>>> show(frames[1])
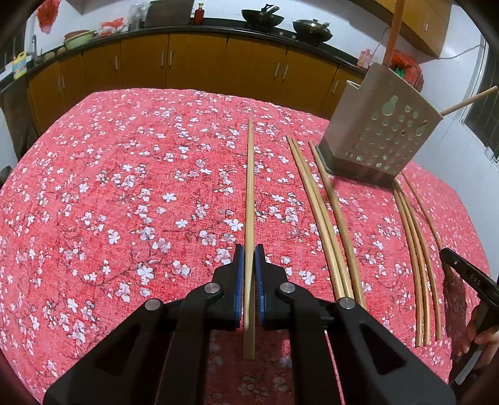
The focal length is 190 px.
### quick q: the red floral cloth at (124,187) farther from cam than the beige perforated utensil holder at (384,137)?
No

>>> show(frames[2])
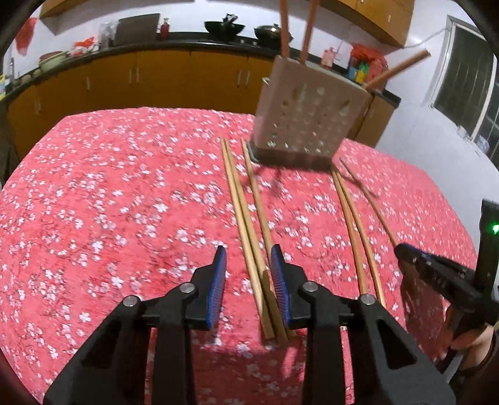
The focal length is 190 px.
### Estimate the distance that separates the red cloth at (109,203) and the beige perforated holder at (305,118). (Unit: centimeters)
24.3 cm

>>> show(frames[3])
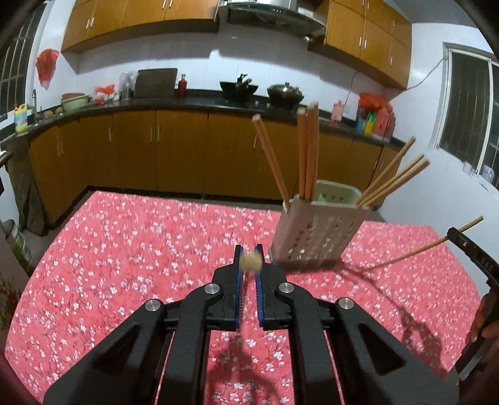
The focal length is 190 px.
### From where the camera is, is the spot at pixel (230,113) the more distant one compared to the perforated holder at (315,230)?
Yes

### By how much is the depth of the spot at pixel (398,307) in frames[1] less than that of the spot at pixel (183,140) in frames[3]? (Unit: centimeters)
113.2 cm

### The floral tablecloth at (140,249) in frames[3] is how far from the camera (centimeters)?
28.5 cm

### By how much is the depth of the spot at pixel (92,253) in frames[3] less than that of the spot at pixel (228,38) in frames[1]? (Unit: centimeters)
59.5 cm

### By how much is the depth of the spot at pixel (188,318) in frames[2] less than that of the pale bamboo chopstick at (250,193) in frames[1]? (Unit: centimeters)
10.0 cm

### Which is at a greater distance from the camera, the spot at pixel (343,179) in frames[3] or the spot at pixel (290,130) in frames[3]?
The spot at pixel (343,179) in frames[3]

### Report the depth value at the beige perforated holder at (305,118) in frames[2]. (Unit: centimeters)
21.5 cm

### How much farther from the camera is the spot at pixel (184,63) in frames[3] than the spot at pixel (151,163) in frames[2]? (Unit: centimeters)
115.9 cm

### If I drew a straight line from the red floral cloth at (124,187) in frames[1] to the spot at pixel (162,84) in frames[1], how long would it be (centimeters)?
129.4 cm

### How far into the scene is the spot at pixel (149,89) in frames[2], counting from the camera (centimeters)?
101.0 cm

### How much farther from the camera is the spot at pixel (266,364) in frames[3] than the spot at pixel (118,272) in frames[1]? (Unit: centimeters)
7.2 cm

